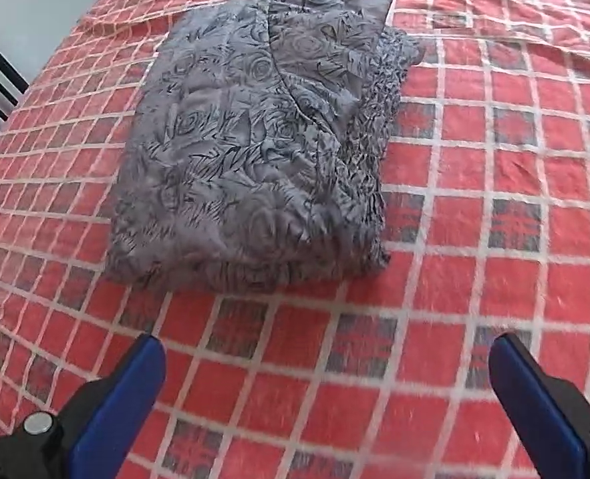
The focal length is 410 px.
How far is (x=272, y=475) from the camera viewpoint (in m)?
0.245

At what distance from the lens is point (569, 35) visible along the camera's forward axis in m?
0.362

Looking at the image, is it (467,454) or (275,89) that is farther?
(275,89)

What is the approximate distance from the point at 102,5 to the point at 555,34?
804 millimetres

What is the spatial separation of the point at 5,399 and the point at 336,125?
0.414 m

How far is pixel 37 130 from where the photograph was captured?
0.520 m

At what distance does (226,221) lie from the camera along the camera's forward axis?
24.7 centimetres

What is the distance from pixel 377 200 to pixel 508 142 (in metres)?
0.139

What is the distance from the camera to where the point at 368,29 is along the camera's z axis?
0.281 m

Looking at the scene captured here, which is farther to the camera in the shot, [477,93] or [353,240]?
[477,93]

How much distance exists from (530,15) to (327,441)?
1.641 feet

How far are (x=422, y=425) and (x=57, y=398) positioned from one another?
1.017 ft

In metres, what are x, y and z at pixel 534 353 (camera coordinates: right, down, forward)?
(0.160, 0.079, 0.236)

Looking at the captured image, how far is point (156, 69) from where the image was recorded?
33.6 cm

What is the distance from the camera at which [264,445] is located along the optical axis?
0.256 metres

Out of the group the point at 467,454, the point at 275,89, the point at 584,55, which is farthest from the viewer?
the point at 584,55

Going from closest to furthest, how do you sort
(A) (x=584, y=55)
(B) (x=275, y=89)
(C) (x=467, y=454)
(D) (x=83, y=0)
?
(C) (x=467, y=454)
(B) (x=275, y=89)
(A) (x=584, y=55)
(D) (x=83, y=0)

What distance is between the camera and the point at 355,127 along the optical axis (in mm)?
271

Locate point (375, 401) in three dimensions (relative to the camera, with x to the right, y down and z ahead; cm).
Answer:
(5.2, 10.6, 25.2)

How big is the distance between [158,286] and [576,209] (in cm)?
34.8

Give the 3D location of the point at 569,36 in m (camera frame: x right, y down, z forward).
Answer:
(0.319, -0.240, 0.361)

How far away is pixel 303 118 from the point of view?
0.256 meters

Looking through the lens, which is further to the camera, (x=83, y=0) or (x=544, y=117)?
(x=83, y=0)
